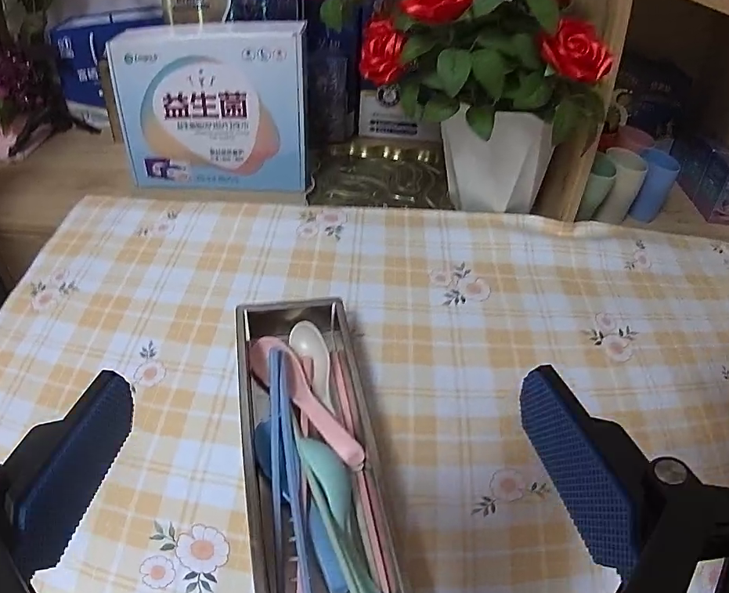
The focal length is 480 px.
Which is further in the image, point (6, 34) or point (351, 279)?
point (6, 34)

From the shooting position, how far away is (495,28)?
412mm

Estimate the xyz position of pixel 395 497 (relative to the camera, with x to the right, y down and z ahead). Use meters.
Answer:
(0.027, 0.159, 0.358)

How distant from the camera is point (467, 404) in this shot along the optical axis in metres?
0.42

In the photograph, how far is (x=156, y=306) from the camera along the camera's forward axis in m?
0.48

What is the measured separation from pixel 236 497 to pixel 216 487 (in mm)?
18

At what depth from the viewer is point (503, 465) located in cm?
38.0

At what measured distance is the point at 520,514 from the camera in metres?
0.35

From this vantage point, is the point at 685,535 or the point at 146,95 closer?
the point at 685,535

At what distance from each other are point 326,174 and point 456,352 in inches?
15.23

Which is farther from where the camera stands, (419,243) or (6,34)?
(6,34)

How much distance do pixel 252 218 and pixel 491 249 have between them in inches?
11.92

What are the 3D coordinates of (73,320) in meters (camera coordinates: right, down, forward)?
(-0.311, 0.035, 0.452)

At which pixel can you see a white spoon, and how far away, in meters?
[315,352], 0.429 meters

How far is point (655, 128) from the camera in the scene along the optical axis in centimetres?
77.7

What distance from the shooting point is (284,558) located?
312 mm

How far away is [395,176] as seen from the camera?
735 millimetres

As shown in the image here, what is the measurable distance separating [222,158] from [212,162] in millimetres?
18

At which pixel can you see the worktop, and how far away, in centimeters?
(483,262), 56.3 centimeters

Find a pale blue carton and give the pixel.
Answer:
(213, 105)

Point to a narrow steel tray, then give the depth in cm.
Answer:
(322, 465), 33.3 cm
